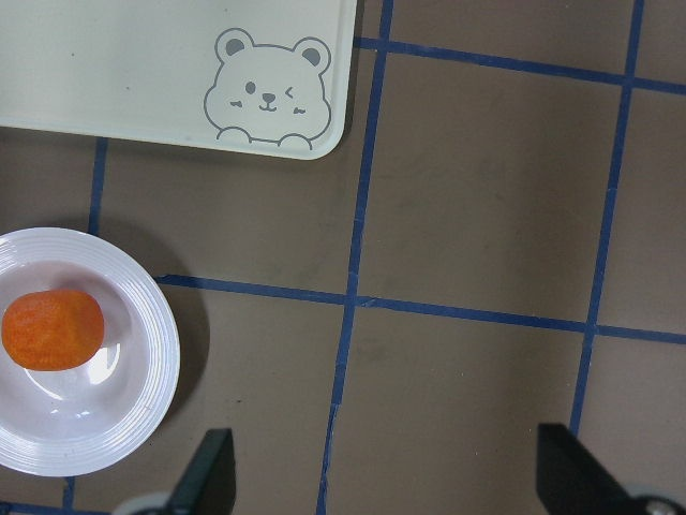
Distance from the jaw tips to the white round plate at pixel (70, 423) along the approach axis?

around 29 cm

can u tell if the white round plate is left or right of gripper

left

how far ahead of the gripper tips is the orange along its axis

around 24 cm

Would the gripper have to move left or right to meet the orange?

left

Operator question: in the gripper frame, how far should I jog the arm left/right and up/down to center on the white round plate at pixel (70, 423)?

left by 27 cm and down by 12 cm

